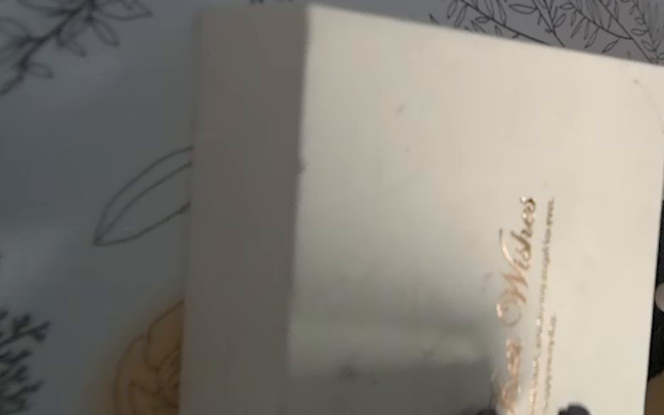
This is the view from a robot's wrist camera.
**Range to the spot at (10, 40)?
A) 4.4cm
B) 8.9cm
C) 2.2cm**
B

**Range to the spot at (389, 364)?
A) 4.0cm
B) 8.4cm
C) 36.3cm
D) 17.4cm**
B

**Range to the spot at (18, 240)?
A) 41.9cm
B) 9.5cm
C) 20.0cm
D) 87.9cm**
B

